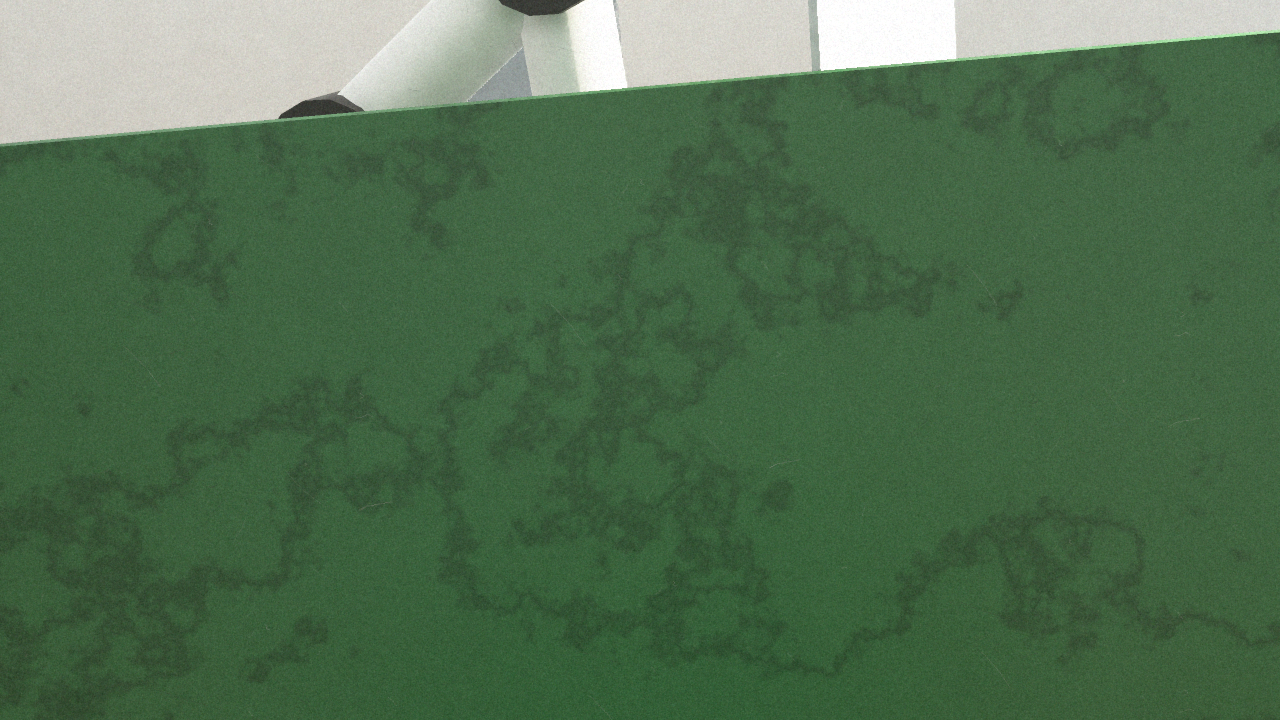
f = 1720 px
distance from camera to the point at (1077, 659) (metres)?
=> 1.07
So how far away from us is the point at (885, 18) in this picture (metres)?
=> 1.38
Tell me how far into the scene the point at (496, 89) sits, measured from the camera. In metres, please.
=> 1.55
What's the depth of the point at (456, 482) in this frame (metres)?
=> 1.02
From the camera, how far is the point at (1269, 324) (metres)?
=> 1.03
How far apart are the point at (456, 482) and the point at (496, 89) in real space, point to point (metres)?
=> 0.62
